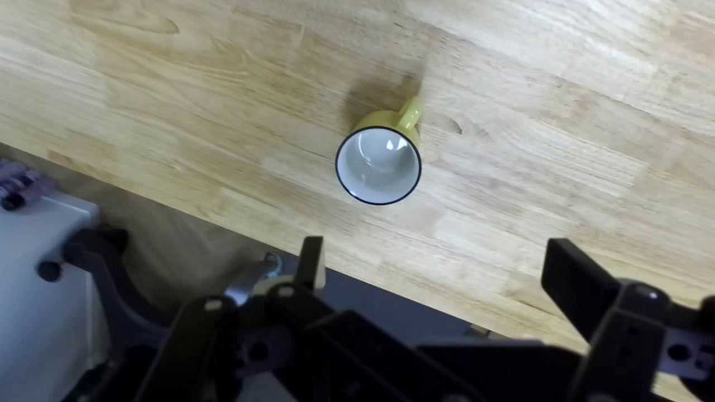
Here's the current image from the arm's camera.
Query: In this picture, how far from the camera is the spot at (70, 73)?
Result: It's about 561 millimetres away.
Query: Please compare the spot at (43, 295) and the spot at (113, 50) and say which is nearer to the camera.
Result: Going with the spot at (113, 50).
Query: Who's farther from the camera here, the spot at (382, 279) or the spot at (499, 182)?
Result: the spot at (382, 279)
